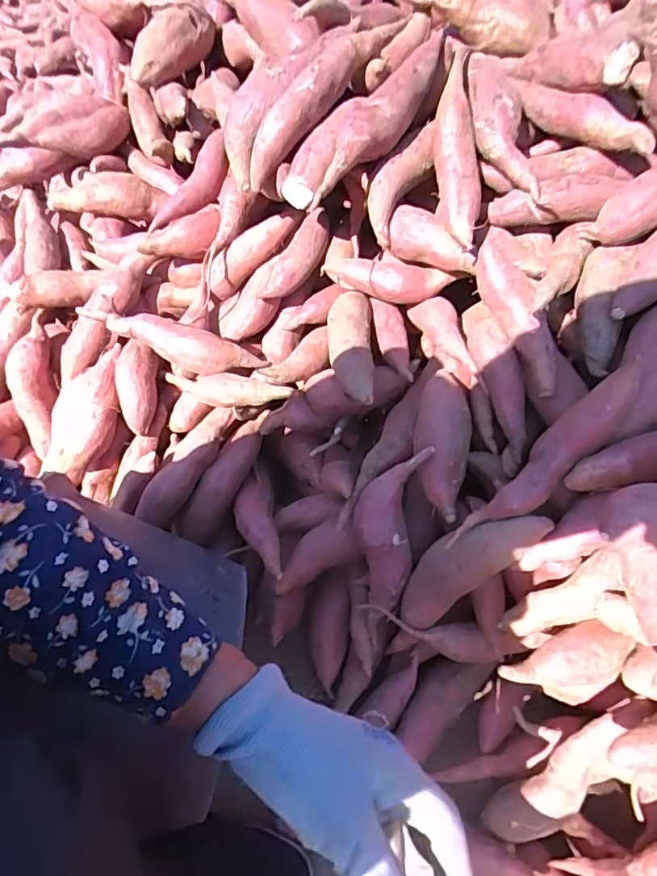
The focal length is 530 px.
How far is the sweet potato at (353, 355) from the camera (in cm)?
52.2
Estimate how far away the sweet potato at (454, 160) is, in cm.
47.8
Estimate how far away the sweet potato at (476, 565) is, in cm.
44.3
